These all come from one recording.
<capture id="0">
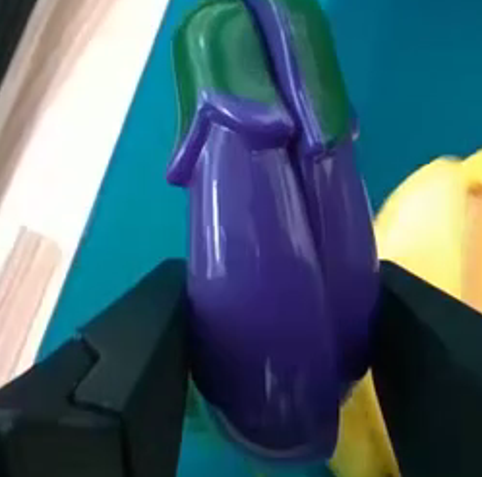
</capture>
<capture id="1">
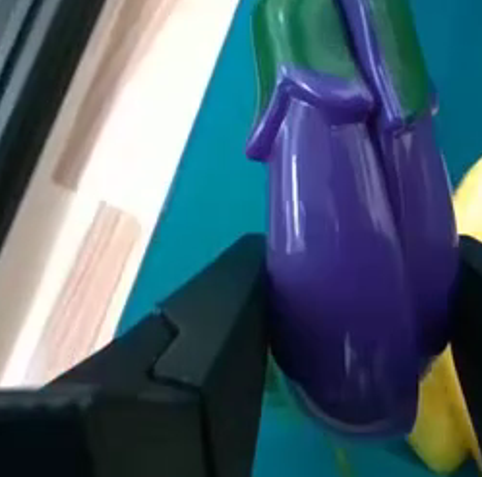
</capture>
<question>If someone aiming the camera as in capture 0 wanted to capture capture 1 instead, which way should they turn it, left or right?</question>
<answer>left</answer>
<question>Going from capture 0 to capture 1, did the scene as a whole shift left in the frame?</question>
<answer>no</answer>
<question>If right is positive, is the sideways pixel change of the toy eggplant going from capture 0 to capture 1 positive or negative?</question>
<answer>positive</answer>
